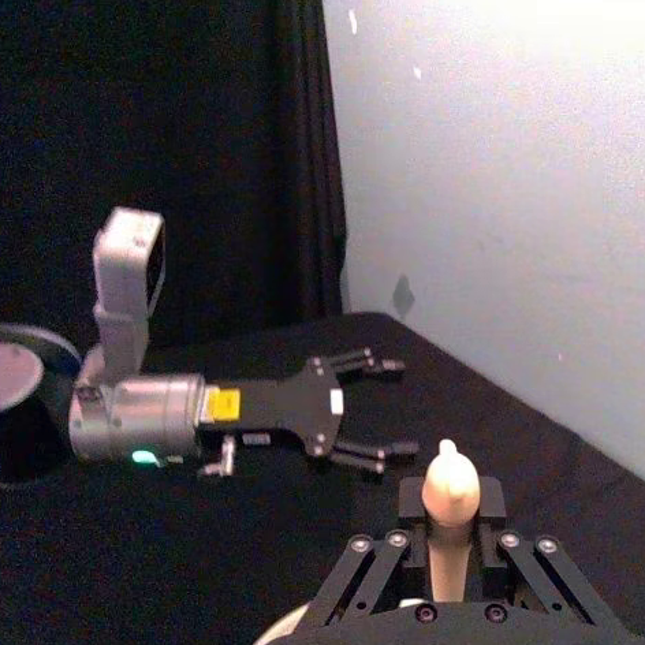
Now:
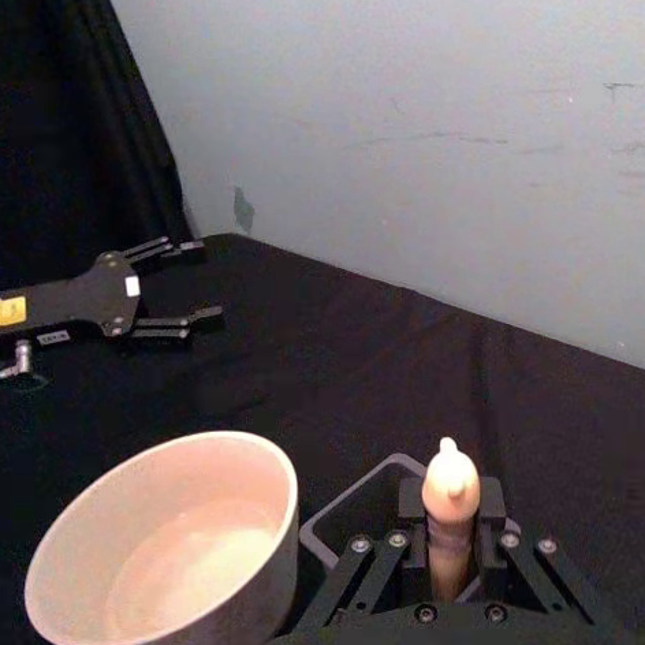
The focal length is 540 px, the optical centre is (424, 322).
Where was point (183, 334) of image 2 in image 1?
[379, 468]
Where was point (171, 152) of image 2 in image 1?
[345, 227]
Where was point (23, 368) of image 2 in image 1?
[228, 469]
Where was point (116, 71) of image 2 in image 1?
[319, 151]
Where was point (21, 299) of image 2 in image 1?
[236, 394]
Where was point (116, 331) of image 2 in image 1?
[318, 450]
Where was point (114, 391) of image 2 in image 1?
[269, 473]
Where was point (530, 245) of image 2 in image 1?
out of view
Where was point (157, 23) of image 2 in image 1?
[370, 119]
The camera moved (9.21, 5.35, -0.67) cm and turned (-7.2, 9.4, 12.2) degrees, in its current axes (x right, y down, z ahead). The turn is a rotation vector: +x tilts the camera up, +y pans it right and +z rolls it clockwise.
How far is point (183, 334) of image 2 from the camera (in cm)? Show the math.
Same point in image 1: (379, 468)
Lens distortion: small
With the camera's turn undone = (379, 468) rotated by (7.2, -9.4, -12.2) degrees = (316, 416)
Shift in x = 316 - 183 = 133 px
Pixels from centre = 316 - 424 = -108 px
Depth = (focal length * move right - pixels from centre * move ahead) / shift = (540 * 9.21 - (-108) * (-0.67)) / 133 = (4973.4 - 72.36) / 133 = 4901.04 / 133 = 36.8 cm
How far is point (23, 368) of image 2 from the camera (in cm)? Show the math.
Same point in image 1: (228, 469)
Lens distortion: small
With the camera's turn undone = (228, 469) rotated by (7.2, -9.4, -12.2) degrees = (160, 455)
Shift in x = 160 - 23 = 137 px
Pixels from centre = 160 - 424 = -264 px
Depth = (focal length * move right - pixels from centre * move ahead) / shift = (540 * 9.21 - (-264) * (-0.67)) / 137 = (4973.4 - 176.88) / 137 = 4796.52 / 137 = 35.0 cm
